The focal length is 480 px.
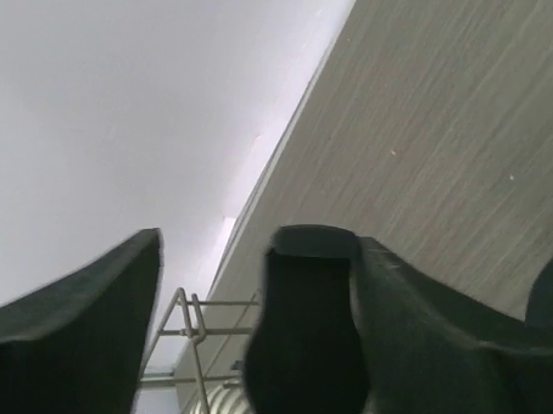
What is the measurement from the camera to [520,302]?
29.9 cm

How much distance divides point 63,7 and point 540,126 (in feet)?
1.391

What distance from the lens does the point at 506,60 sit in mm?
323

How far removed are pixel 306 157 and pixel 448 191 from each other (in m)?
0.210

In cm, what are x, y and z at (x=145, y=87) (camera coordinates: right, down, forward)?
(-14.9, -13.6, 53.2)

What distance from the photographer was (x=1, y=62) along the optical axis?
0.463 meters

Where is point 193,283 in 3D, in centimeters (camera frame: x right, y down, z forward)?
(-13.9, 12.6, 79.1)

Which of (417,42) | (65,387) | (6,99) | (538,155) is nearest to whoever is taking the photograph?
(65,387)

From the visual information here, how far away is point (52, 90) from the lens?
499 mm

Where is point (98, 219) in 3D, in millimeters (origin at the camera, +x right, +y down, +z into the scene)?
(-242, 17, 639)

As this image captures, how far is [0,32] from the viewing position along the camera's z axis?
0.444 meters

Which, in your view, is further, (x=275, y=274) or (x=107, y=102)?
(x=107, y=102)

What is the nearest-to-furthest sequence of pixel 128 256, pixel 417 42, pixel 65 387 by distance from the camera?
pixel 65 387
pixel 128 256
pixel 417 42

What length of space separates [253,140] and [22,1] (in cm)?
30.7

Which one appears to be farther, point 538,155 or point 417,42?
point 417,42

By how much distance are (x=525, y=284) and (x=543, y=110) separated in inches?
4.27

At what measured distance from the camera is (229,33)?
51.9cm

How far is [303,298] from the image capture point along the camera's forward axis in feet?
0.459

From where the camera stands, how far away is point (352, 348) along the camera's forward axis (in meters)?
0.142

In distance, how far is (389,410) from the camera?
0.368 feet

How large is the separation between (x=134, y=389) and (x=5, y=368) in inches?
2.74

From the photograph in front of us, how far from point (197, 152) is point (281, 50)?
169 mm

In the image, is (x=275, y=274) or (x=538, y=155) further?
(x=538, y=155)
